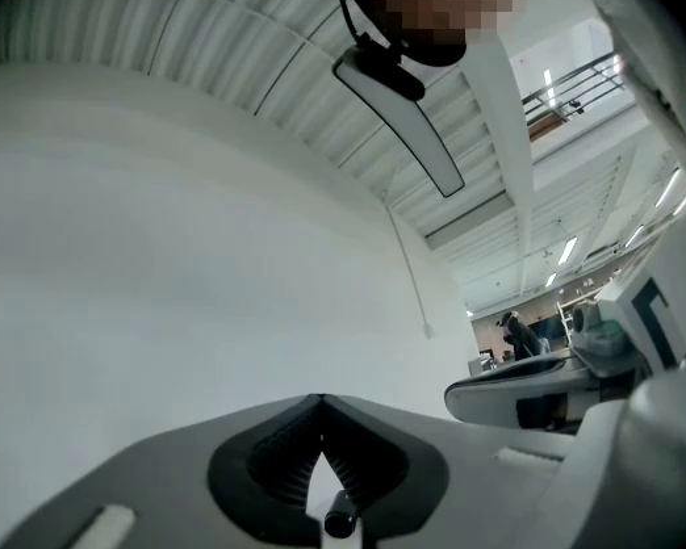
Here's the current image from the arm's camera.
the spot at pixel (463, 334) camera range (meters) ... 2.21
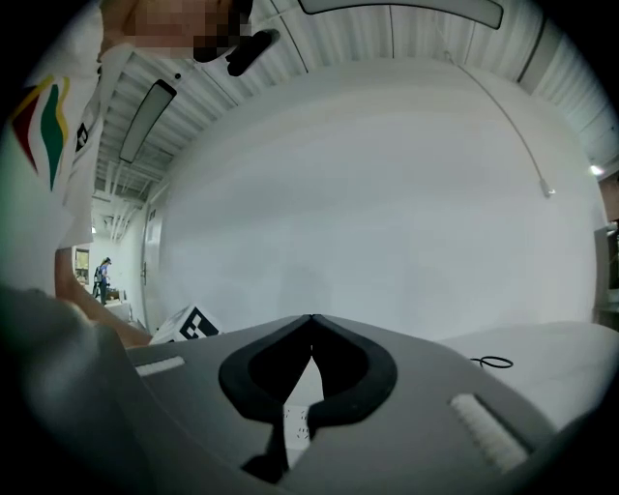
the spot at pixel (191, 252) camera range (meters) ... 0.87
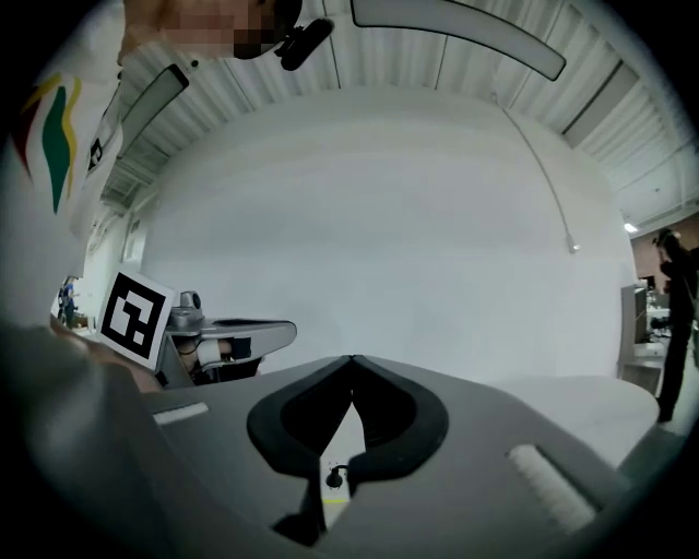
the spot at pixel (223, 275) camera range (meters) ... 0.67
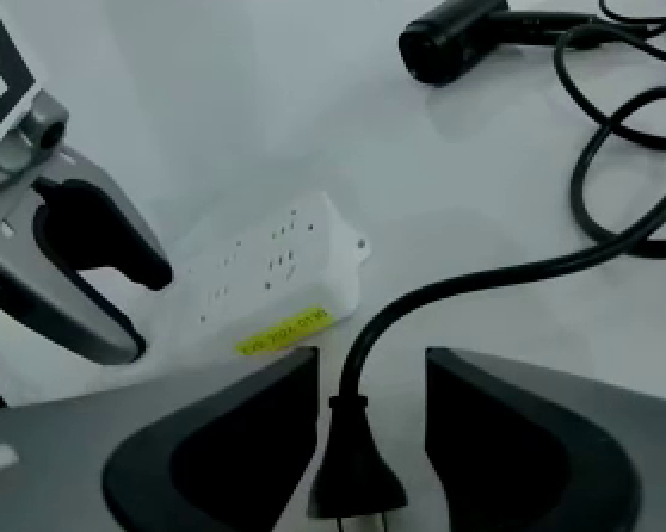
the spot at pixel (87, 70) camera range (meters) ... 0.47
